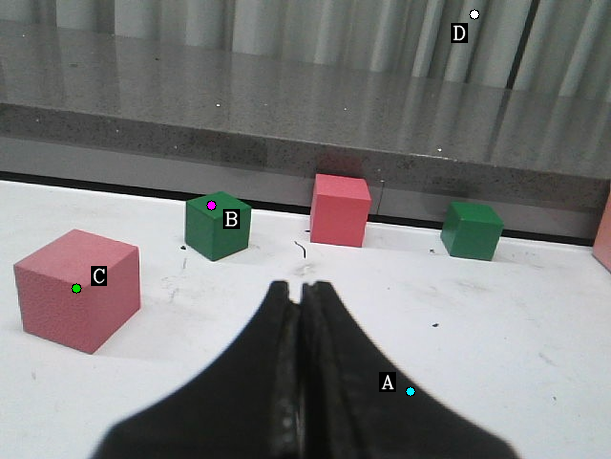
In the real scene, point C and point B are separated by 17.4 centimetres, point to point.
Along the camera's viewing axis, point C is 31.5 centimetres out.
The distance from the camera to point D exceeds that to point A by 104.0 centimetres.
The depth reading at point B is 46.9 centimetres.
